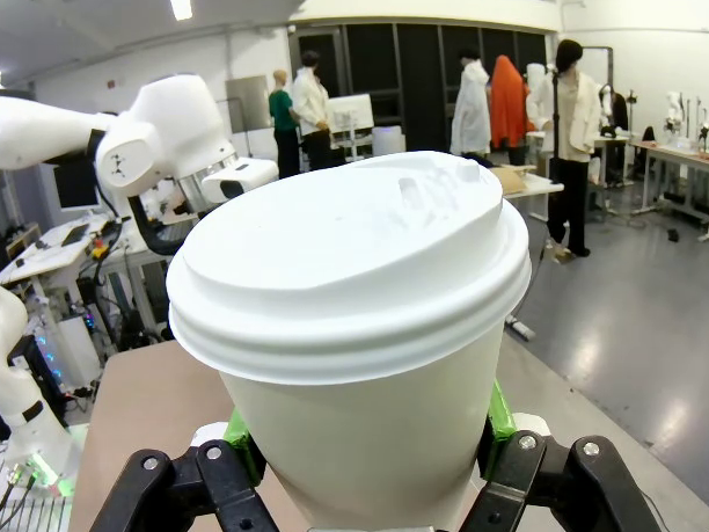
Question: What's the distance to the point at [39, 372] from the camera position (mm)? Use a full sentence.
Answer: The z-distance from the camera to the point at [39, 372] is 1792 millimeters.

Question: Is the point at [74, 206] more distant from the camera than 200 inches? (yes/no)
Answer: No

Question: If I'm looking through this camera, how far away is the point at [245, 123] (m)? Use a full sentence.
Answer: The camera is separated from the point at [245, 123] by 5.530 meters.

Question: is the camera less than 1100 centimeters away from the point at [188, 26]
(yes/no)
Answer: Yes

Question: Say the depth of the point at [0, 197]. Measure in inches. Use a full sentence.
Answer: From the lens, the point at [0, 197] is about 139.0 inches away.

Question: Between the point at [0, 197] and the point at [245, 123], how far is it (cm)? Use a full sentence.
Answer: The vector from the point at [245, 123] to the point at [0, 197] has a length of 340.5 centimeters.

